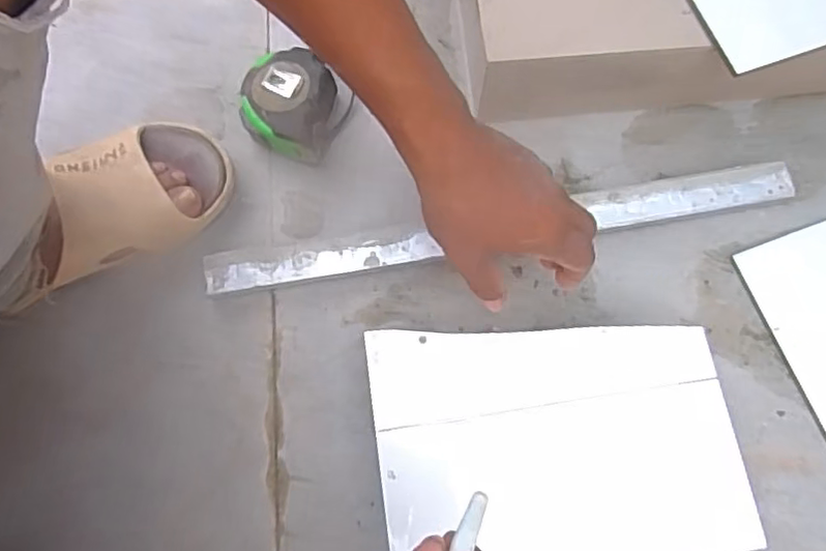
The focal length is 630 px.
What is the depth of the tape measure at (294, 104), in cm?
56.3
